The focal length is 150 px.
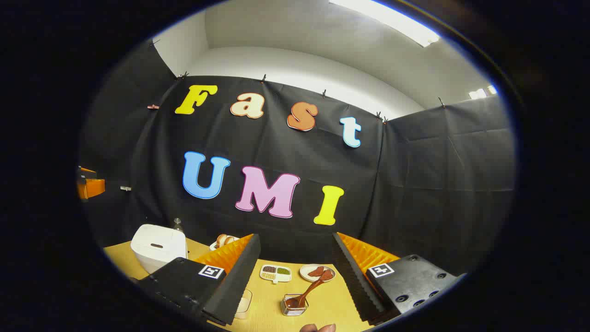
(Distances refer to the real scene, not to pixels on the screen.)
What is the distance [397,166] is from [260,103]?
1131mm

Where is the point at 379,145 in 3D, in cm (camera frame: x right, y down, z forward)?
(72.9, -23.6, 111.7)

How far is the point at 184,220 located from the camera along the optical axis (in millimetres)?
740

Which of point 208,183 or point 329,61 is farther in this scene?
point 329,61

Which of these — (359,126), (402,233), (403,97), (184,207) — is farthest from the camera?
(403,97)

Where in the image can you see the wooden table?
(272, 313)

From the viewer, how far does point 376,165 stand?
42.55 inches

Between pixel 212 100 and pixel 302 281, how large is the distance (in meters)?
1.406

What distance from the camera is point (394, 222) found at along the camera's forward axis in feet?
2.420

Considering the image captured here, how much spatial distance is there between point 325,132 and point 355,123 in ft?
1.025

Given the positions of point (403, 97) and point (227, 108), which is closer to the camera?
point (227, 108)

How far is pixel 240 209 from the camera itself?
83.4 centimetres

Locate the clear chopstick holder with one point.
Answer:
[293, 305]

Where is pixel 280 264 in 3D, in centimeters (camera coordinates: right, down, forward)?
(-8.5, 62.3, 68.9)

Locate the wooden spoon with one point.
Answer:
(309, 290)

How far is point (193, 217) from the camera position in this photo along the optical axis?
771 millimetres

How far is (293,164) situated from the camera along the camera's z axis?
0.934 m

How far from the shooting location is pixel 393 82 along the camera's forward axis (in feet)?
5.630

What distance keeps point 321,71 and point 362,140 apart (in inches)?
43.60

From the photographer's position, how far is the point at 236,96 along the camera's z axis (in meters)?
0.924
